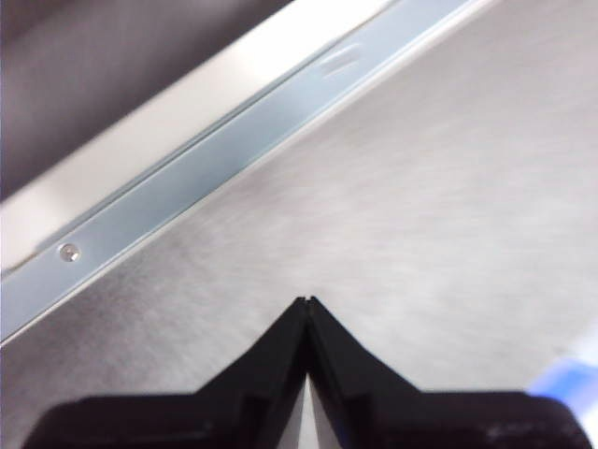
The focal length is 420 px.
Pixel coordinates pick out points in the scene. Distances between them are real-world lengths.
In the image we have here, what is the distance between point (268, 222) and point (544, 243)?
0.168 meters

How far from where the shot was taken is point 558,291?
0.877 ft

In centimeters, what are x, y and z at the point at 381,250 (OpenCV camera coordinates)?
(4.2, 1.4, 23.6)

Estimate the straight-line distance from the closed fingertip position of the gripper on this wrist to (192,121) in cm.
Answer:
8.9

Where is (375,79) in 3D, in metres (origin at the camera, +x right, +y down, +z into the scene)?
(0.027, -0.057, 0.166)

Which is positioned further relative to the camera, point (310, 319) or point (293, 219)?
point (293, 219)

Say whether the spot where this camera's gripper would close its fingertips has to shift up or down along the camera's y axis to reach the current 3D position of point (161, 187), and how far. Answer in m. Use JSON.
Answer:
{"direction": "up", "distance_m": 0.044}

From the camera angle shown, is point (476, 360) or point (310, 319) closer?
point (310, 319)

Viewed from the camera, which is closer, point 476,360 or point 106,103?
point 106,103

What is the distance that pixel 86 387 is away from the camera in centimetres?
21.5

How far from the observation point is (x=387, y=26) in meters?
0.163

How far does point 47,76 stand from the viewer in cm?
18.3

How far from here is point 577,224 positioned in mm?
260

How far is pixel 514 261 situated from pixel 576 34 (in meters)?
0.130

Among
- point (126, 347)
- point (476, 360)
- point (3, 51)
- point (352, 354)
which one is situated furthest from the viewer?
point (476, 360)

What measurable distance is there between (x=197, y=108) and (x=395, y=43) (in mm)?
80

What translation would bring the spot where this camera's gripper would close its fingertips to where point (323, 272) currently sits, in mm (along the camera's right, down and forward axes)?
(9, -4, 108)

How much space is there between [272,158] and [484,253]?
0.137 metres

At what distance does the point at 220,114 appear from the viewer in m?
0.160

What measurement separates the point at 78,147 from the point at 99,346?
9.8 cm

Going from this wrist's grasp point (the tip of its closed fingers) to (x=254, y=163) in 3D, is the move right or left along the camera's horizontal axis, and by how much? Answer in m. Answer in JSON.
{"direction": "left", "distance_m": 0.021}

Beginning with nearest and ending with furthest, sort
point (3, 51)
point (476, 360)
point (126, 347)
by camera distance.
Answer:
point (3, 51) → point (126, 347) → point (476, 360)

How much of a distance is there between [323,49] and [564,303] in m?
0.224

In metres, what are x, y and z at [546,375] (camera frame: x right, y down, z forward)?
(0.157, 0.098, 0.278)

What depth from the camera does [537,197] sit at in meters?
0.250

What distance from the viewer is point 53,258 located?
15.3 cm

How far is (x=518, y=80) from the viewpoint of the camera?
0.231 meters
